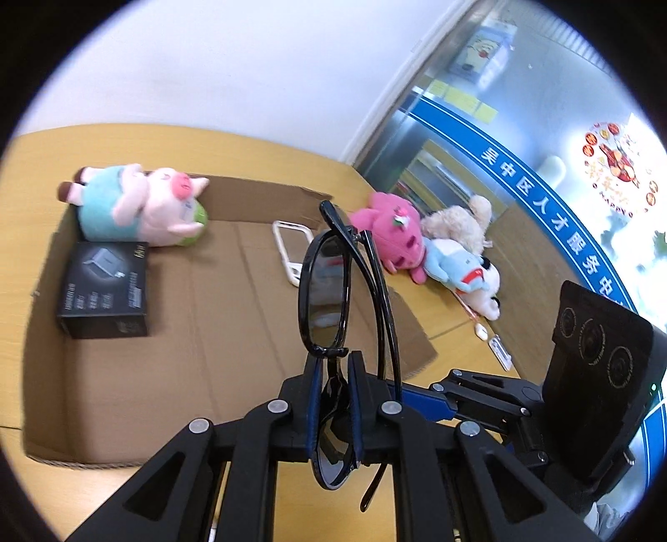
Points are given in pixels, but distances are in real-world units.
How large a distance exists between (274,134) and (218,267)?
2.147 ft

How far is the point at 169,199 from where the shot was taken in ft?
0.76

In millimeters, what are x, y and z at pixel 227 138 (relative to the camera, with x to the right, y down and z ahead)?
(-322, -450, 623)

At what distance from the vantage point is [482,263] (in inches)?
23.02

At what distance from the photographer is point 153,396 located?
181 millimetres

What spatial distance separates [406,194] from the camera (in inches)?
35.83

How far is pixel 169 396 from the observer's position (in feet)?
0.62

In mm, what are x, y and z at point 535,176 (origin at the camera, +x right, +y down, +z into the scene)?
(594, -332, 530)

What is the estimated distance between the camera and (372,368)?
348mm

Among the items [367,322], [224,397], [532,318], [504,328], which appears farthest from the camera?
[504,328]

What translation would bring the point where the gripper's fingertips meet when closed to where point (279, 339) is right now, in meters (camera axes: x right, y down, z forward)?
(-0.068, 0.026, 0.172)

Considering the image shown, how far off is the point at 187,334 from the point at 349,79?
90.1 cm

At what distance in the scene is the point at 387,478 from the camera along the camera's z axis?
0.25 metres

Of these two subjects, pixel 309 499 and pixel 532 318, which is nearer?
pixel 309 499

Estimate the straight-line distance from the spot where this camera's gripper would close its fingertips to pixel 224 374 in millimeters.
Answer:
167

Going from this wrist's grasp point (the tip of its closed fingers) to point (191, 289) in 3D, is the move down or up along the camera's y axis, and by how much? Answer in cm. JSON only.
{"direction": "up", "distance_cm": 3.5}

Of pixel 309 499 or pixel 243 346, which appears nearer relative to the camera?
pixel 309 499

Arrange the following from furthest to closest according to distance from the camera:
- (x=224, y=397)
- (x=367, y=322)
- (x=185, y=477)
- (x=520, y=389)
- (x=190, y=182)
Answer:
(x=367, y=322), (x=190, y=182), (x=224, y=397), (x=520, y=389), (x=185, y=477)

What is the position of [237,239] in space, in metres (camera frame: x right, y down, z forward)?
(-0.152, -0.077, 0.374)

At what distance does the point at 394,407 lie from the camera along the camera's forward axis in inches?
3.03

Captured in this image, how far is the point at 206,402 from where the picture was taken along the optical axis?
208 mm

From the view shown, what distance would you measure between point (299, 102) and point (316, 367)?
876 millimetres

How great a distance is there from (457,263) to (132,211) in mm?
611

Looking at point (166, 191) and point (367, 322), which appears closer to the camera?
point (166, 191)

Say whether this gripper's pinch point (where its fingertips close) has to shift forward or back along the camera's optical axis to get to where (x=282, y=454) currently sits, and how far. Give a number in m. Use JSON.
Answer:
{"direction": "back", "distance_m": 0.066}

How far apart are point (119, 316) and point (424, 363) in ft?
1.13

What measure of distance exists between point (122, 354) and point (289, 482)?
0.21 metres
